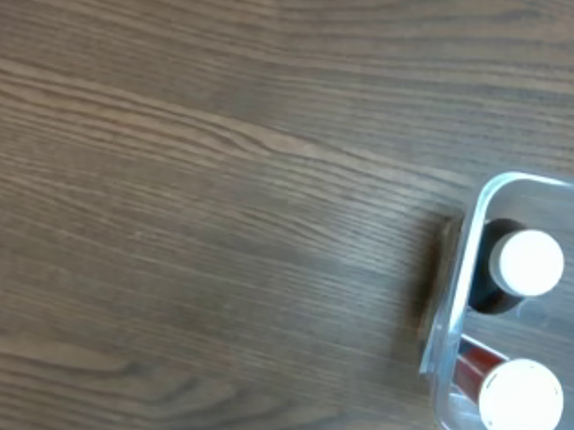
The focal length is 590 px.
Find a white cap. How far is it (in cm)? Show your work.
Location: (522, 396)
Edge pixels: (478, 401), (562, 401)
Size in the image = 562 − 478 = 84 px
True size ≈ 3.5 cm
Distance from the camera = focal length × true size ÷ size in the image = 590 × 3.5 ÷ 84 = 24.6 cm
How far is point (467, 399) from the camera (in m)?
0.262
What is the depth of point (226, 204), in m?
0.368
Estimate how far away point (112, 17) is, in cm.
36.6
